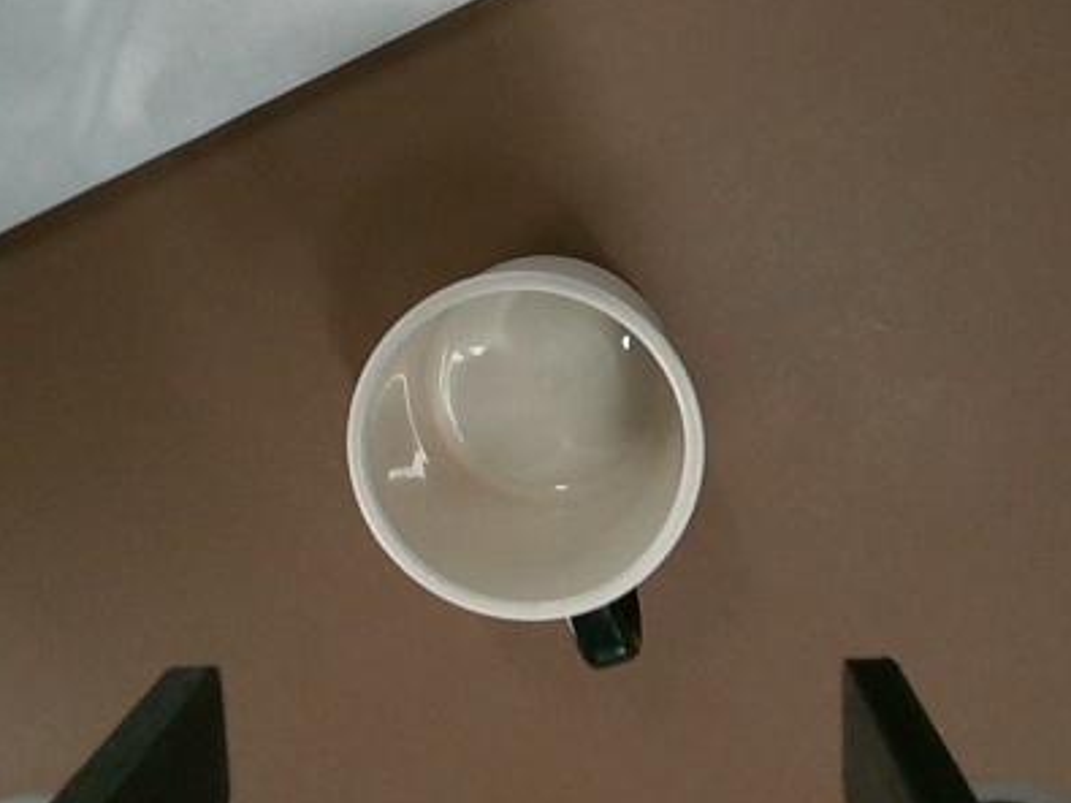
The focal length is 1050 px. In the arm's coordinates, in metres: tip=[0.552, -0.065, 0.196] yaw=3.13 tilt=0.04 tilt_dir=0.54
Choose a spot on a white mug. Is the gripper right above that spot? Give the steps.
White mug: pixel (524, 427)
Spot straight below the gripper: (585, 394)
Error right in the image ≈ -0.021 m
Error up in the image ≈ -0.011 m
Image right, in the arm's axes = (cos(yaw), sin(yaw)) = (cos(3.13), sin(3.13)) = (-1.000, 0.012)
Image up, in the arm's axes = (-sin(yaw), cos(yaw)) = (-0.012, -1.000)
Move = error right × image right + error up × image up = -0.021 × (-1.000, 0.012) + (-0.011) × (-0.012, -1.000) = (0.021, 0.011) m
New position = tip + move = (0.552, -0.065) + (0.021, 0.011) = (0.573, -0.054) m
Distance to move = √(0.021² + 0.011²) = 0.024 m
Lined up (within 0.02 m)? 0.024 ≥ 0.02, so no
